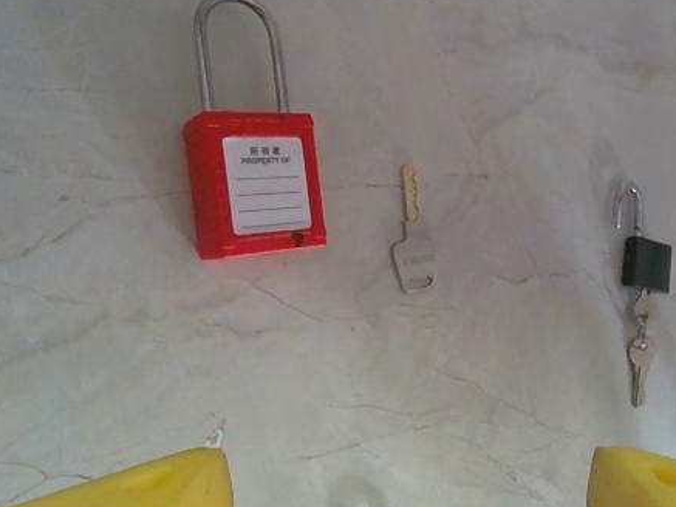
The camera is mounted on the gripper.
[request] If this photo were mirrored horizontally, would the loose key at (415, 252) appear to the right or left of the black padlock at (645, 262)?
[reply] right
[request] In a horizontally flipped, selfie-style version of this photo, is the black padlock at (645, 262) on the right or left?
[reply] left
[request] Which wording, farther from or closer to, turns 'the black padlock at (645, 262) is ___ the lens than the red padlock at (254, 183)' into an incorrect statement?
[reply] closer to
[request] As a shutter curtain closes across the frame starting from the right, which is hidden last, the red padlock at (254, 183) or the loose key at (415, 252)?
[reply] the red padlock
